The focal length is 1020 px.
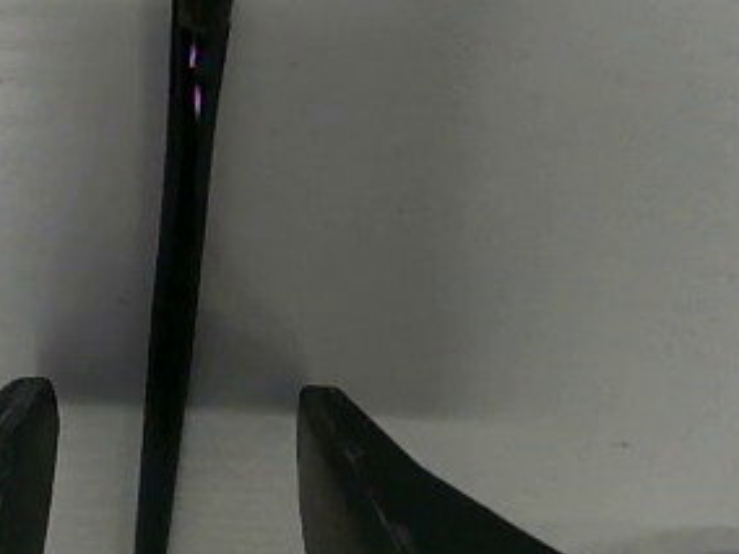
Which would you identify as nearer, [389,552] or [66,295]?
[389,552]

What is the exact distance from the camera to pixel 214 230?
0.444 ft

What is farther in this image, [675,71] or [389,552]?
[675,71]

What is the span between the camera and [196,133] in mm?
126

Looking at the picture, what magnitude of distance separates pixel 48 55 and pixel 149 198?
2.3 centimetres

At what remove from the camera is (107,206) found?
0.132 meters

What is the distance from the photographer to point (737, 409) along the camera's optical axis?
15.9 cm

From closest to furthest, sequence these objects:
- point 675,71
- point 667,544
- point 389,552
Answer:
point 389,552 < point 675,71 < point 667,544

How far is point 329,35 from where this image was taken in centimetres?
12.3

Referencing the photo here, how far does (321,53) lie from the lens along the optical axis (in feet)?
0.408

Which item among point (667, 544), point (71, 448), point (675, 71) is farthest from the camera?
point (667, 544)

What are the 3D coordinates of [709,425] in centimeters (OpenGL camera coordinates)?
(5.0, -2.2, -16.0)

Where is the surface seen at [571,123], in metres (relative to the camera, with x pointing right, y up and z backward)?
(0.025, 0.019, -0.133)

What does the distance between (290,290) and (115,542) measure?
0.056m

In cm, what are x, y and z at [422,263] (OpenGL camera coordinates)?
(0.7, 0.2, -14.1)

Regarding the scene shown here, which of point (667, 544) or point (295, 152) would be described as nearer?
point (295, 152)

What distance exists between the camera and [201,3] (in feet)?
0.388

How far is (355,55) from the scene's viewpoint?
4.92 inches

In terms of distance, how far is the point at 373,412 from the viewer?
15.4 centimetres

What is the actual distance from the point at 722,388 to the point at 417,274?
0.050 m

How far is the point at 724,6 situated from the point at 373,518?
0.076 metres

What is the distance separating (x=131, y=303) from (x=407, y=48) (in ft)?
0.168

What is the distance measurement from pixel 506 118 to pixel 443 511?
2.17 inches
